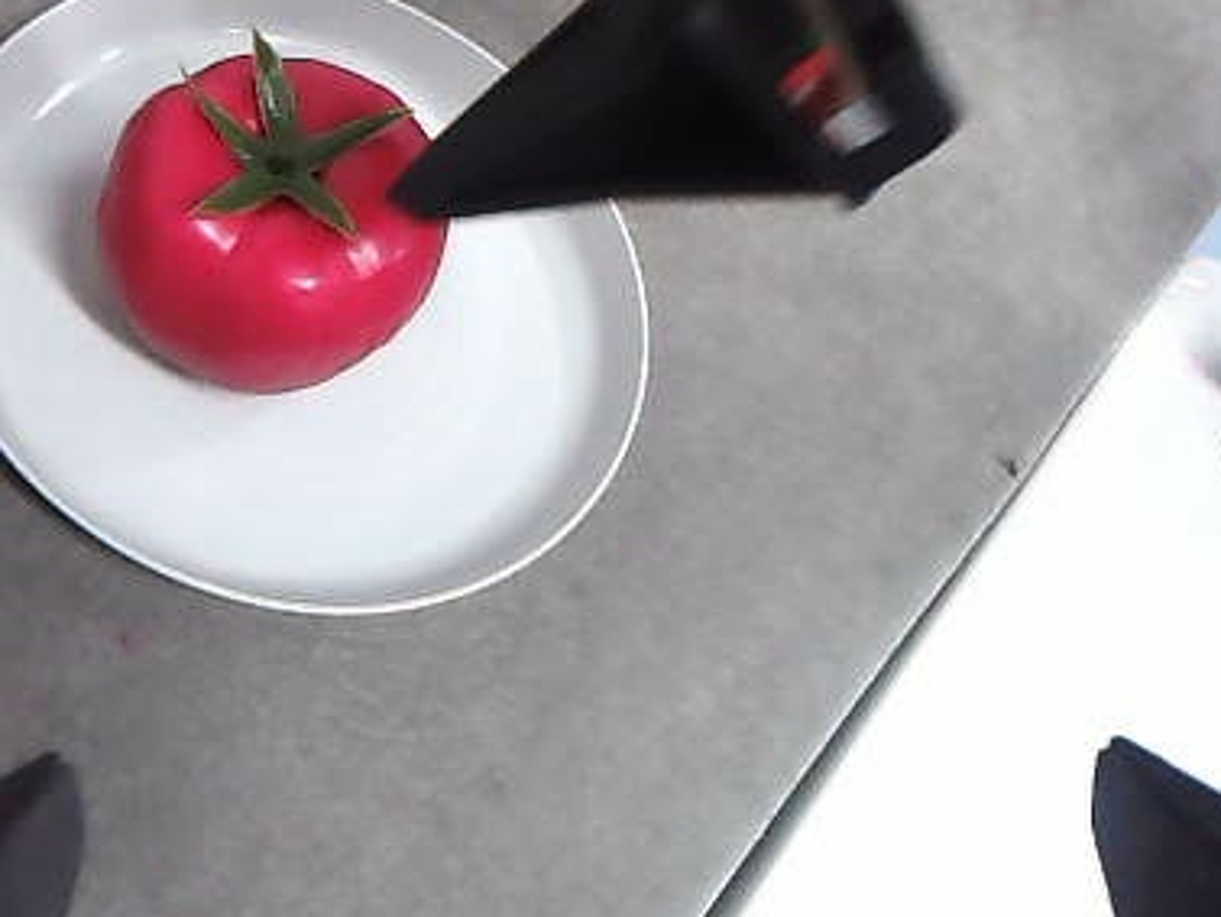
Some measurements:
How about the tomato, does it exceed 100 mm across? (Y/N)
N

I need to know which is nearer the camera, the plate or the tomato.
tomato

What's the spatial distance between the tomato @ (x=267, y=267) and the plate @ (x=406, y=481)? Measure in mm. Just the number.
75

